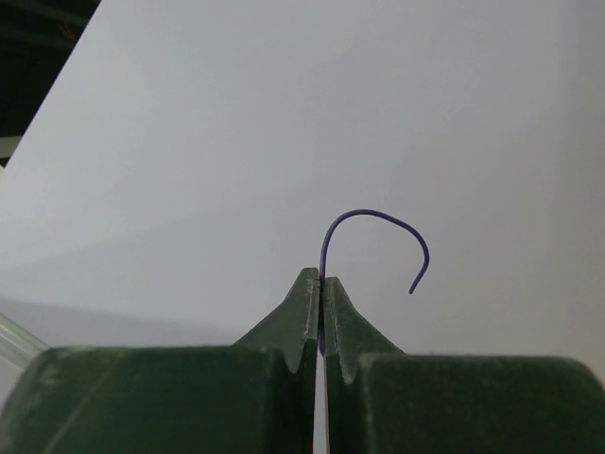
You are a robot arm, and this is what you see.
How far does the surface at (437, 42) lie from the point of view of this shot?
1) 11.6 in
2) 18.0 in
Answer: 2) 18.0 in
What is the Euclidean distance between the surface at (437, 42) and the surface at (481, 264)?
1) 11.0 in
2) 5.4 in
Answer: 1) 11.0 in
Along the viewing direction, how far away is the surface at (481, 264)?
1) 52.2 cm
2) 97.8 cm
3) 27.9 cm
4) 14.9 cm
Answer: 1) 52.2 cm
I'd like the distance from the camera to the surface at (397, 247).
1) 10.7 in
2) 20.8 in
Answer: 2) 20.8 in
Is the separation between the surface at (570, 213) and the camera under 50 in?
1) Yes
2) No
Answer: 1) Yes
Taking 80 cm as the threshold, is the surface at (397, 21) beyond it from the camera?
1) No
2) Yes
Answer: 1) No
